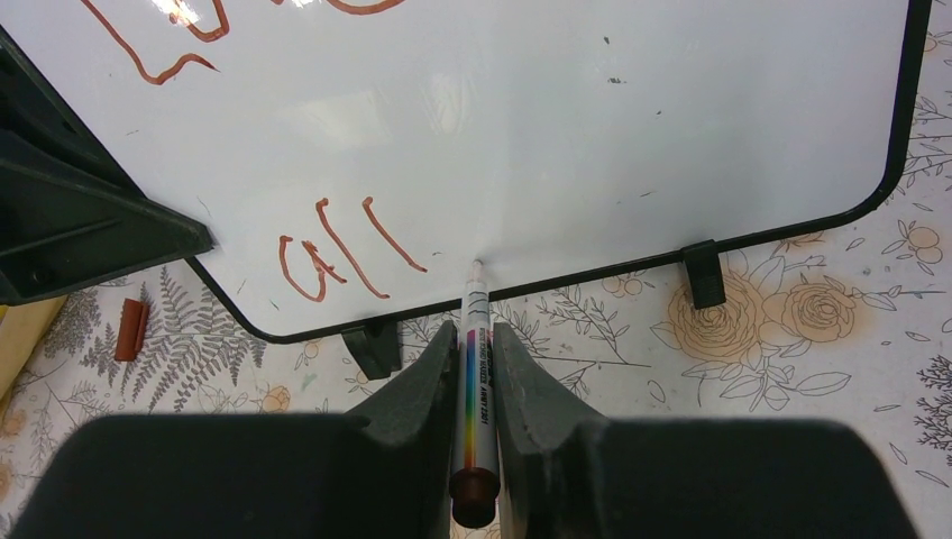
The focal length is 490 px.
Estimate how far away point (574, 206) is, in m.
0.193
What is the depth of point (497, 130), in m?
0.178
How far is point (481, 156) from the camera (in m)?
0.185
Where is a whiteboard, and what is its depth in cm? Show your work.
Location: (566, 135)
Endpoints: (124, 168), (882, 168)
Size in pixels = 882 − 124 = 758 px
True size ≈ 29.7 cm
Depth = focal length × true size ÷ size in pixels = 490 × 29.7 ÷ 758 = 19.2 cm
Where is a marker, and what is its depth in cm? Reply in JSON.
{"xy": [474, 480], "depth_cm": 9.1}
